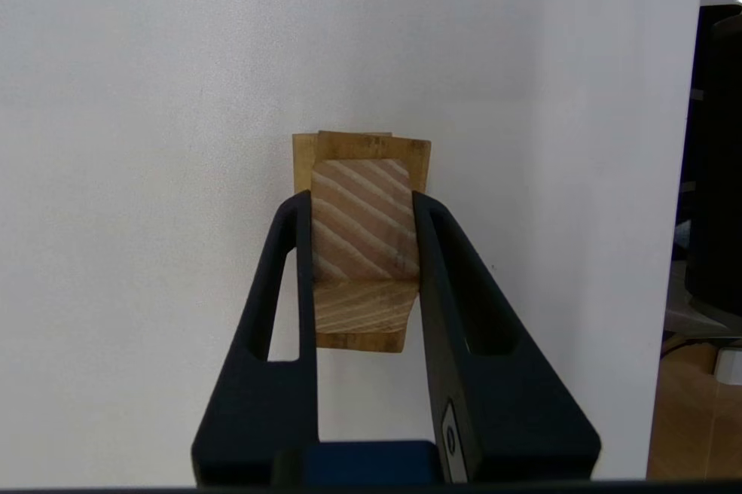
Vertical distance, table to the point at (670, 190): 0 centimetres
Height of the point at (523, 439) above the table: 11 centimetres
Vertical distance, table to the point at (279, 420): 10 centimetres
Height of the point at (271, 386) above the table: 10 centimetres
